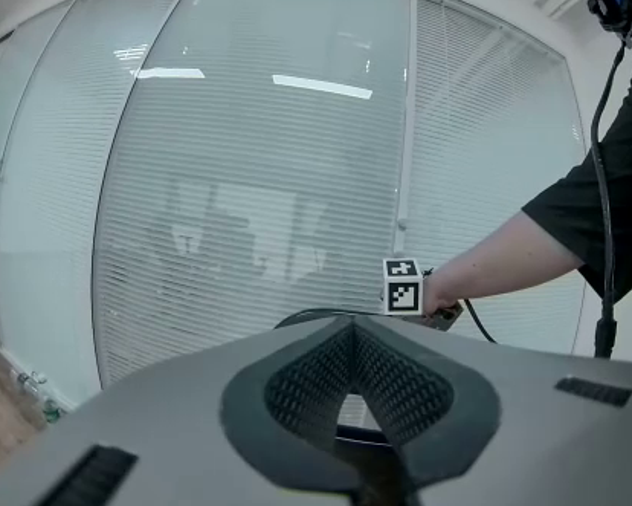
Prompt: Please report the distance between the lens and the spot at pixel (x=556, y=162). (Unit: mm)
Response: Around 622 mm.

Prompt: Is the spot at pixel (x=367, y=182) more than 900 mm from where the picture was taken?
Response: No.

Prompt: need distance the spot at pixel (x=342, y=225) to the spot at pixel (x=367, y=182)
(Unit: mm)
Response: Around 154 mm.

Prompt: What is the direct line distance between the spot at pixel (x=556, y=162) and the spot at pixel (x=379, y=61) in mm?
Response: Around 891 mm.

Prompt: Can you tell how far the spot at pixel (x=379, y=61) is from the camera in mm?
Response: Around 622 mm.

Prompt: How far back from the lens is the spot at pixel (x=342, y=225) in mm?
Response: Around 680 mm.

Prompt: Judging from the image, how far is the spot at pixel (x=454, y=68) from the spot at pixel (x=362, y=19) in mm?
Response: Around 426 mm.

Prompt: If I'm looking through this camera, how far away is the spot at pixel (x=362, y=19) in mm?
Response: Around 603 mm.

